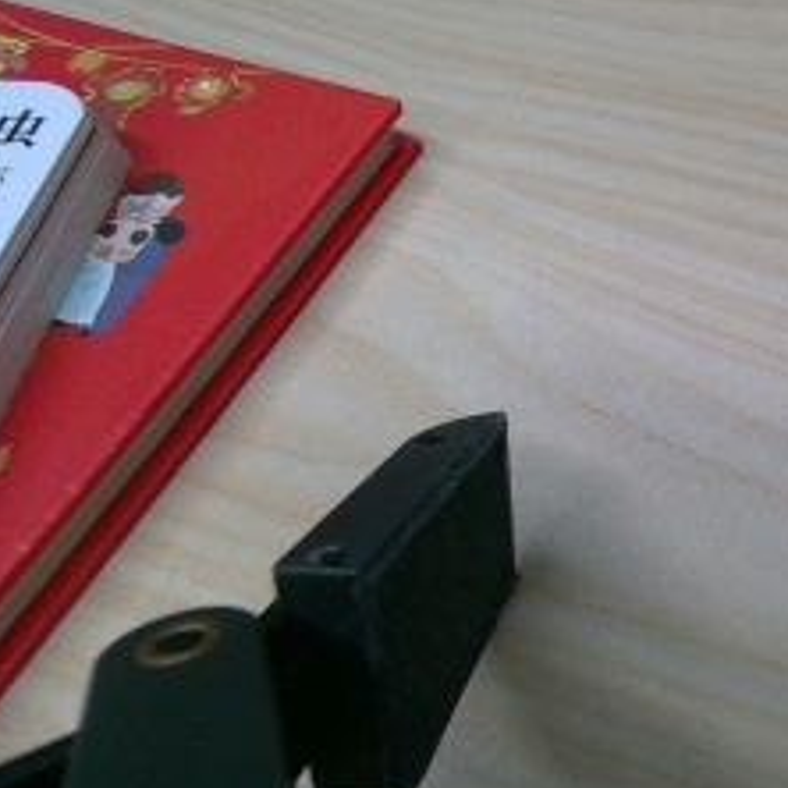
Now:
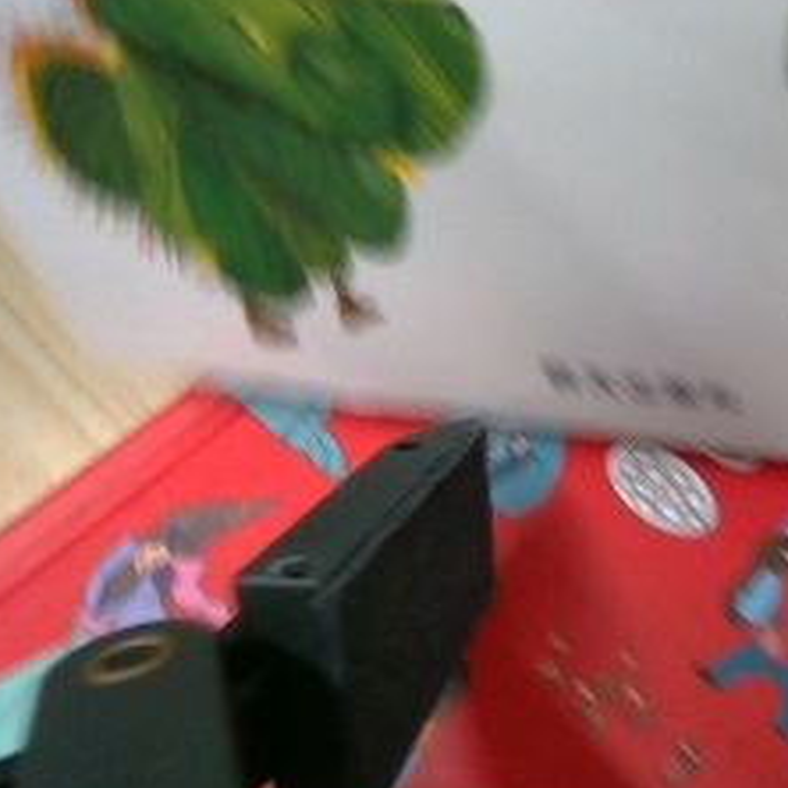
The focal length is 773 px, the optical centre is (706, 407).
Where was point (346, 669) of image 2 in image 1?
on the gripper
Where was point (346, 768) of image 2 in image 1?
on the gripper
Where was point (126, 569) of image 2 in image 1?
out of view
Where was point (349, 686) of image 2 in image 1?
on the gripper
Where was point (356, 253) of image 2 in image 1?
out of view
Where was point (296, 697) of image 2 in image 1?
on the gripper
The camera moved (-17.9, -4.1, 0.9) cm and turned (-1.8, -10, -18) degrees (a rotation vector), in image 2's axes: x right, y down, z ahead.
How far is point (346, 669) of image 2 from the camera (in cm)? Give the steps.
Match in image 1: it moves with the camera, so can't triangulate
Depth by eye ≈ 6.0 cm
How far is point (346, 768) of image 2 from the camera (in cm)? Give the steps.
Match in image 1: it moves with the camera, so can't triangulate
Depth by eye ≈ 6.2 cm
